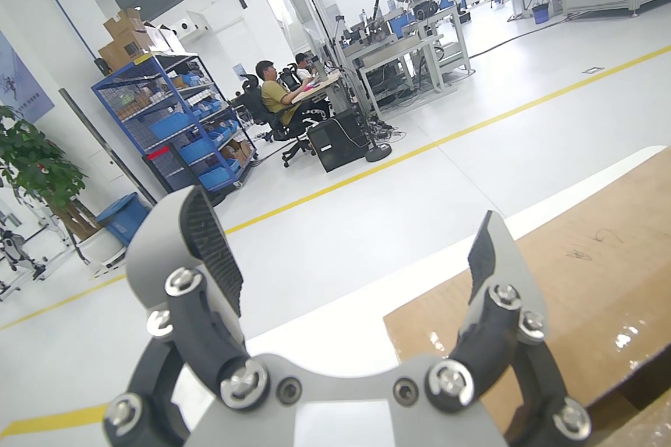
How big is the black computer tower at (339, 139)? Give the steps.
Physical size ≈ 49.3 cm
Edges: (315, 152), (361, 129)
Apparent size = √((361 − 315)² + (152 − 129)²) = 51 px
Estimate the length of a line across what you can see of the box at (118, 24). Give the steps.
Physical size ≈ 35.1 cm
Edges: (106, 28), (139, 18)
Apparent size = √((139 − 106)² + (28 − 18)²) = 34 px
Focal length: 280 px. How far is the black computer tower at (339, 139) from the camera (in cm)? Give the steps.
Distance = focal length × physical size / apparent size = 280 × 49.3 / 51 = 270.7 cm
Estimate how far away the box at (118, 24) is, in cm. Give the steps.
Distance = focal length × physical size / apparent size = 280 × 35.1 / 34 = 289.1 cm
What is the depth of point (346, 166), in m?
2.733
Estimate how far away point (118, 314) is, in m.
2.114
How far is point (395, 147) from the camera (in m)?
2.621
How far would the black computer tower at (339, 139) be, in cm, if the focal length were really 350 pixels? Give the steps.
Distance = focal length × physical size / apparent size = 350 × 49.3 / 51 = 338.3 cm
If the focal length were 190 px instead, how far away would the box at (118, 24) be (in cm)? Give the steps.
Distance = focal length × physical size / apparent size = 190 × 35.1 / 34 = 196.1 cm
